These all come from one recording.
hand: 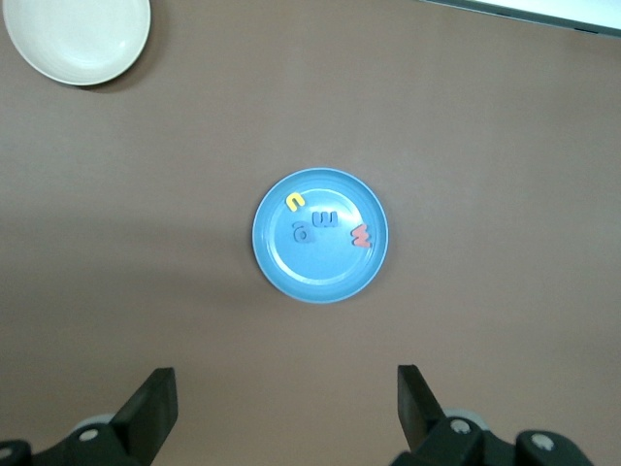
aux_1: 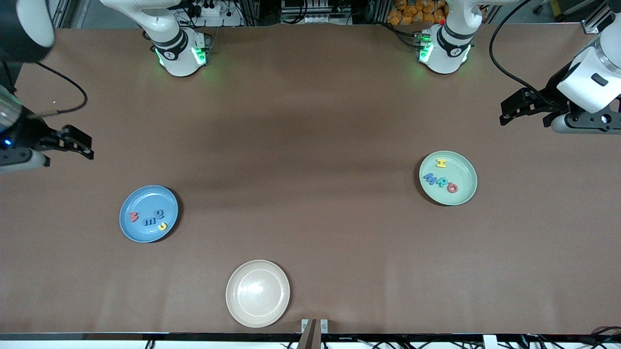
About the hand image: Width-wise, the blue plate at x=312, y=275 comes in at 7.8 inches.
